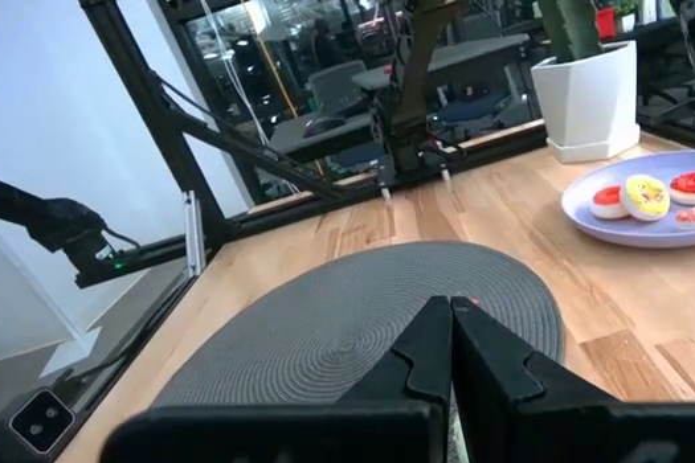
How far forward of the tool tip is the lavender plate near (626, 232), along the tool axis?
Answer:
About 29.4 centimetres.
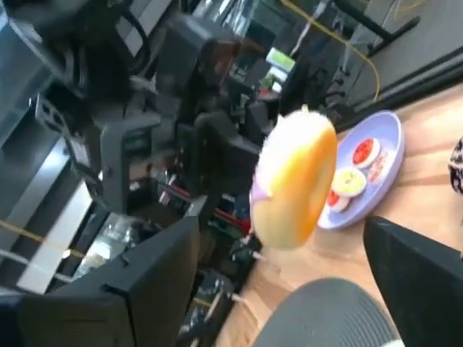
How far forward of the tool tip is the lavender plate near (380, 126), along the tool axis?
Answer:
About 37.8 centimetres.
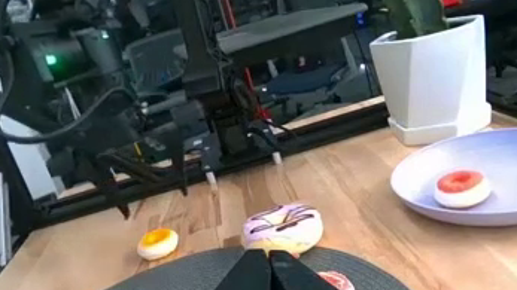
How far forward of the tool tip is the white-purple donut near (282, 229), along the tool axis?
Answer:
About 33.2 centimetres.
